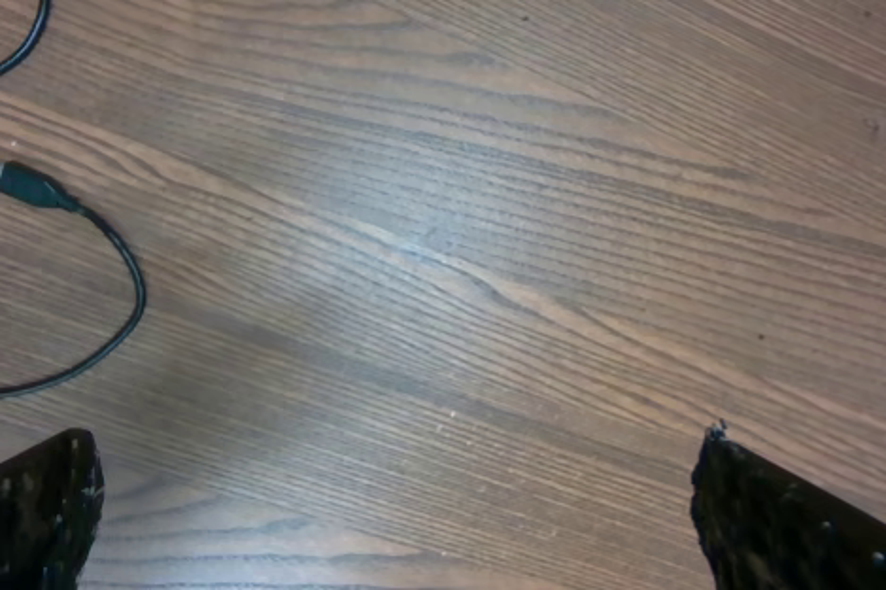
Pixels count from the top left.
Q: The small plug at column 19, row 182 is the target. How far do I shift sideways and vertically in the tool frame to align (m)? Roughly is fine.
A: Shift 0.19 metres to the left and 0.03 metres down.
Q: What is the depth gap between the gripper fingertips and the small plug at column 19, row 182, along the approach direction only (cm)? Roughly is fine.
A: It's 21 centimetres.
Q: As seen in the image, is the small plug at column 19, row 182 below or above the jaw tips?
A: In the image, the small plug at column 19, row 182 is above the jaw tips.
